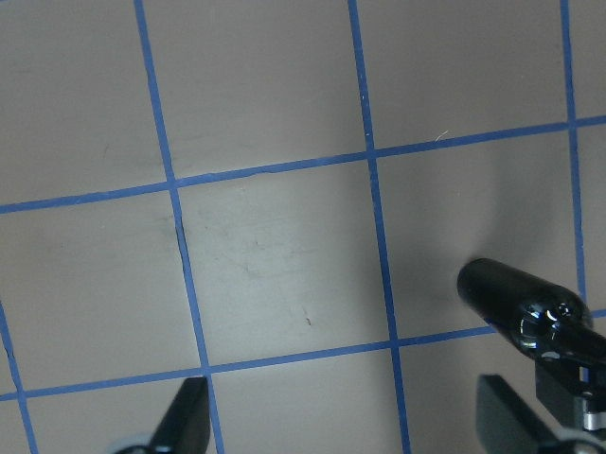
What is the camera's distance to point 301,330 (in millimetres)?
549

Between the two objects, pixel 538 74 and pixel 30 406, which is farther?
pixel 30 406

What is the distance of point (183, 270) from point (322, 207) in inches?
7.37

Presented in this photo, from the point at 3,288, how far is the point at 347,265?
1.396 ft

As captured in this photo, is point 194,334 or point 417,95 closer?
point 417,95

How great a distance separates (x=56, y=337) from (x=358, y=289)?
382mm

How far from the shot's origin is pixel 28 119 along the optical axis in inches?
20.17

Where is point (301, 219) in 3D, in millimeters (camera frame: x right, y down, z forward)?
(-7, -8, 531)

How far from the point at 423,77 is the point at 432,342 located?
0.325 meters

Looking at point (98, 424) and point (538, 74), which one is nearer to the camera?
point (538, 74)

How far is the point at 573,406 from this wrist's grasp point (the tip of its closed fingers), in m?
0.205

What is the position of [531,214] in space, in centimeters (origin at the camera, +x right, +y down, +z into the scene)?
(27.3, -1.5, 53.2)

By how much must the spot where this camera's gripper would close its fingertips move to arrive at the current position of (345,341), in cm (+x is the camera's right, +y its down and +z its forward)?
(3.6, 8.7, 39.1)

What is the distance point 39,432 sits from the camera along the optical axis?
0.564m

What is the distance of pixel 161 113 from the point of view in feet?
1.682

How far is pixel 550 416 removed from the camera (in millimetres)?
566

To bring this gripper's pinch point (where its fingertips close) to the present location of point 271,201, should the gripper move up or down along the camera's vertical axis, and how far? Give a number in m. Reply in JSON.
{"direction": "up", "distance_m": 0.088}

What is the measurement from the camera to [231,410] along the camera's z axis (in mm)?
562

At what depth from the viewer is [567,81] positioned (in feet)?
1.678

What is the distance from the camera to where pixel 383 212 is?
53.1 cm

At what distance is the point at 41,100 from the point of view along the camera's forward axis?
1.672 ft

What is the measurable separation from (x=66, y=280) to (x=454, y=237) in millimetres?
479

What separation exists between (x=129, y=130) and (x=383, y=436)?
1.634 feet

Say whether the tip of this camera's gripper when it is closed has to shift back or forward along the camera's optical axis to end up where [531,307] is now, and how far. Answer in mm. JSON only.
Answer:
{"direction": "forward", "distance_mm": 225}

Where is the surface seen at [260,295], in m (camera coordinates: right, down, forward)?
(-0.057, 0.086, 0.543)
